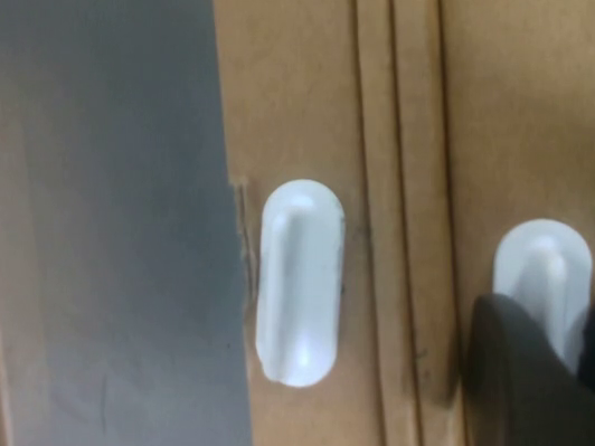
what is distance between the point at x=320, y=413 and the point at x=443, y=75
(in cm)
6
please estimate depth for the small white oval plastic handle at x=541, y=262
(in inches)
4
